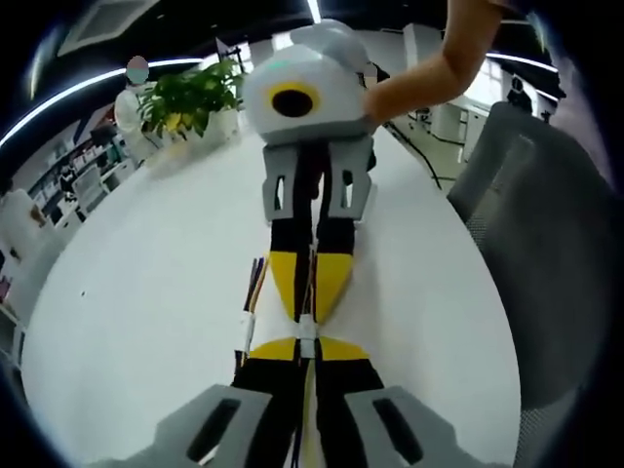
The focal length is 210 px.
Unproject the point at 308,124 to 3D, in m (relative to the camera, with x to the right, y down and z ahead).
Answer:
(-0.001, -0.075, 0.116)

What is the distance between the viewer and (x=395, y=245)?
198 mm

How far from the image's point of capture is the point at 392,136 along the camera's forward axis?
0.451m

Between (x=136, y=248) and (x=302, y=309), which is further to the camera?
(x=136, y=248)

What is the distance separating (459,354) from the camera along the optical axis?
4.32 inches

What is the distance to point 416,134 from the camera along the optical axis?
296.0 cm

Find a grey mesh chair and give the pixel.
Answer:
[547,244]

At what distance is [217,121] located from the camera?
508 millimetres

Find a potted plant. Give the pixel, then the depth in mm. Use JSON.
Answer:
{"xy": [190, 97], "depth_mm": 413}

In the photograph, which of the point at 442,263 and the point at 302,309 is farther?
the point at 442,263

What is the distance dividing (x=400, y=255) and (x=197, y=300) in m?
0.205

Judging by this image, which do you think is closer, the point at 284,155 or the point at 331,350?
the point at 331,350

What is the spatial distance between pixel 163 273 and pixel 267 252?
0.141 metres

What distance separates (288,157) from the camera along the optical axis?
0.472 ft

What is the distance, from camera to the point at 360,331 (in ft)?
0.467

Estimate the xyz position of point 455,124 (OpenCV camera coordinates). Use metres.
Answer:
(2.555, -2.062, 2.490)

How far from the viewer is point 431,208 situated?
23.4 cm

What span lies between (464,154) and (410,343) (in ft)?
10.059

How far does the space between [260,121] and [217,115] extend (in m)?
0.548

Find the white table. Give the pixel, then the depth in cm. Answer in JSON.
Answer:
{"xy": [146, 292], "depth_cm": 18.7}
